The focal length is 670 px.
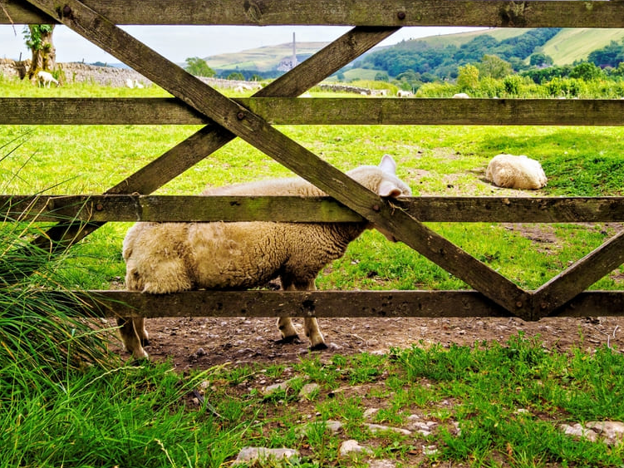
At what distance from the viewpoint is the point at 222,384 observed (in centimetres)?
467

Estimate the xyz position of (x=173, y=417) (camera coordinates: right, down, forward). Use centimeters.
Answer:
(-72, 95, 353)

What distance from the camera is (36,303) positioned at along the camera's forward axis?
392 cm

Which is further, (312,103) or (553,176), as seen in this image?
(553,176)

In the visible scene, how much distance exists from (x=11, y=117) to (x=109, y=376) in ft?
5.50

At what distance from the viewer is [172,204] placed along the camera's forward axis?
168 inches

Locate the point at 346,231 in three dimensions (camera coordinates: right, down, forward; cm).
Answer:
(28, -2, 540)

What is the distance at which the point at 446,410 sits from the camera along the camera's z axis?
398 cm

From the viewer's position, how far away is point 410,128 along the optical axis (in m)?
17.3

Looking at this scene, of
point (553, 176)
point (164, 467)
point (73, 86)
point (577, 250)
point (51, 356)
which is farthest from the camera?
point (73, 86)

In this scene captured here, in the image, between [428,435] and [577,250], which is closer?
[428,435]

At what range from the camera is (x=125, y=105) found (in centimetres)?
414

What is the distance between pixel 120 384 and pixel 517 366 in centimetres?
260

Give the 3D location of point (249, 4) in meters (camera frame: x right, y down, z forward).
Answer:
(-0.38, -1.39, 4.01)

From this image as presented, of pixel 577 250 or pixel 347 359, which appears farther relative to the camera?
pixel 577 250

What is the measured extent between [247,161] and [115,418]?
9216 millimetres

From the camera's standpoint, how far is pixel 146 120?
4.10m

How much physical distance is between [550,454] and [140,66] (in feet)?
10.4

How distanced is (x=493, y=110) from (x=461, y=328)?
2259 millimetres

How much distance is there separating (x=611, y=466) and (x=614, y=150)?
10.6 m

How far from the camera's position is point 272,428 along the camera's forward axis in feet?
12.8

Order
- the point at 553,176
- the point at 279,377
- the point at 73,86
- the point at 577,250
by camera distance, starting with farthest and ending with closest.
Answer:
the point at 73,86
the point at 553,176
the point at 577,250
the point at 279,377

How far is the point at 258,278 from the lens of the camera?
5.33 m
